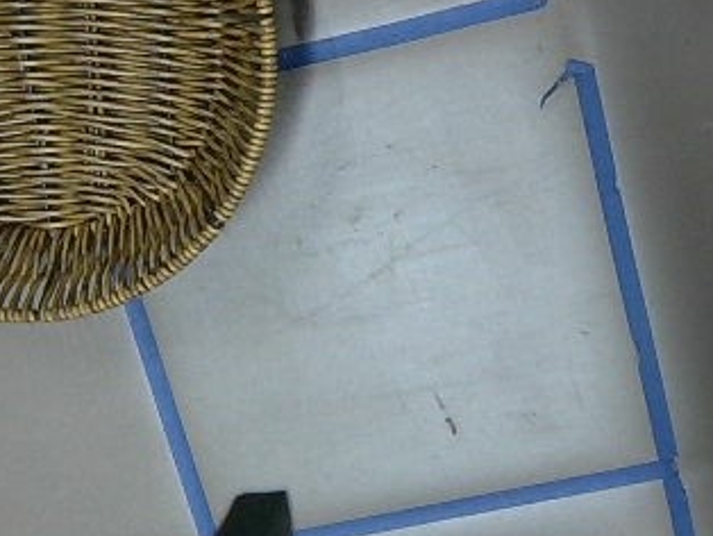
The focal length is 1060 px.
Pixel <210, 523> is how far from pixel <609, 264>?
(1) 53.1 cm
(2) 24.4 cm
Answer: (2)
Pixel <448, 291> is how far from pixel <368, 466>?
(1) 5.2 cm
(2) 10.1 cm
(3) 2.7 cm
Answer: (2)
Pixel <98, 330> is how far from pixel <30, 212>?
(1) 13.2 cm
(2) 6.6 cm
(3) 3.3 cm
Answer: (2)
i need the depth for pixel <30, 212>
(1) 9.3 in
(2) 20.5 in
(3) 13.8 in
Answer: (2)
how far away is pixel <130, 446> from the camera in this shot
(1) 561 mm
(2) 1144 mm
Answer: (1)
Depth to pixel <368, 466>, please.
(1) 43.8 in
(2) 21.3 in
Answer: (2)
